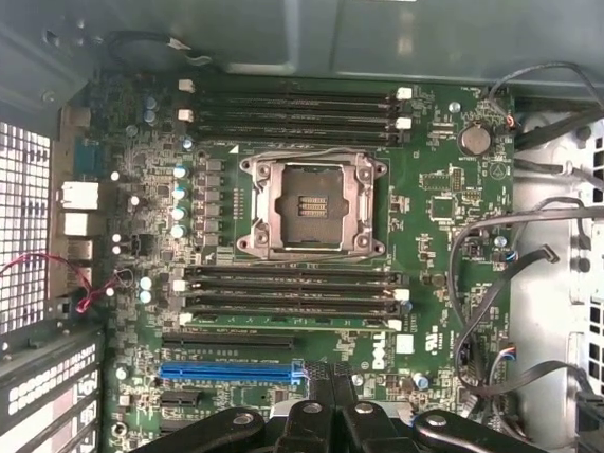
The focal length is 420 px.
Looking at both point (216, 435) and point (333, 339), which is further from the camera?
point (333, 339)

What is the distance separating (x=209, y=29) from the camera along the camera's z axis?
0.235 meters

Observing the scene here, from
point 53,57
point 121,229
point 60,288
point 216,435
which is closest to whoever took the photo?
point 216,435

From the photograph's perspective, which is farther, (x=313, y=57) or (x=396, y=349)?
(x=396, y=349)

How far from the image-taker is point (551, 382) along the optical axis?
30.5 centimetres

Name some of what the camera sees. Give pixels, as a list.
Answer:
- green strip (288, 321)

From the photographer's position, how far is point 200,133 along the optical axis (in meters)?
0.292

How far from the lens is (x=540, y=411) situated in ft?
0.999

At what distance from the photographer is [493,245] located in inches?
11.48

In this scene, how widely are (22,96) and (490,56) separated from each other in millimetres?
265

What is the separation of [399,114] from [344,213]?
0.077 metres

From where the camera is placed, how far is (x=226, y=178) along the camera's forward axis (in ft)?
0.965

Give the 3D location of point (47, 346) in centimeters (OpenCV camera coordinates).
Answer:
(-14.7, 6.9, 24.2)

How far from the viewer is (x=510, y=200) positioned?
0.963 feet

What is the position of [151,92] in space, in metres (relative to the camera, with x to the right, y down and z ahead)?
(-0.106, -0.095, 0.294)

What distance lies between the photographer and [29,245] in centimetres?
24.2

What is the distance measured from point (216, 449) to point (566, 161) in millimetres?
327

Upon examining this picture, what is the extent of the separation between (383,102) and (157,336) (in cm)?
22.9
